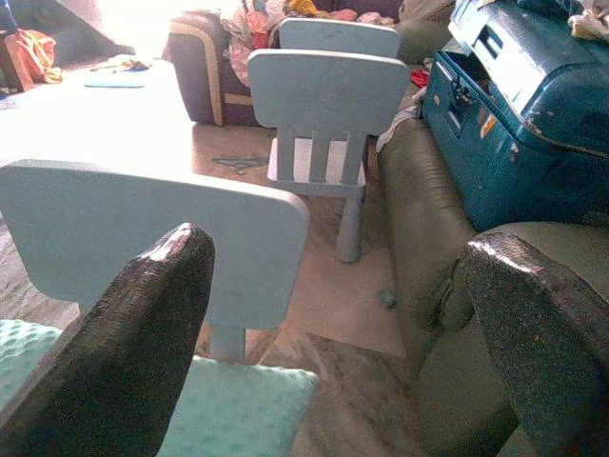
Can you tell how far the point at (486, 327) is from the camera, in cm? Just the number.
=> 9.1
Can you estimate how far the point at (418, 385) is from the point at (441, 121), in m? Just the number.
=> 0.608
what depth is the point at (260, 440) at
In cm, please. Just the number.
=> 39.8
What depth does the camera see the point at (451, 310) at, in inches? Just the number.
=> 26.0
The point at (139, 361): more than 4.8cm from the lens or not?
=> Yep
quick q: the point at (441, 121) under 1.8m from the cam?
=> Yep
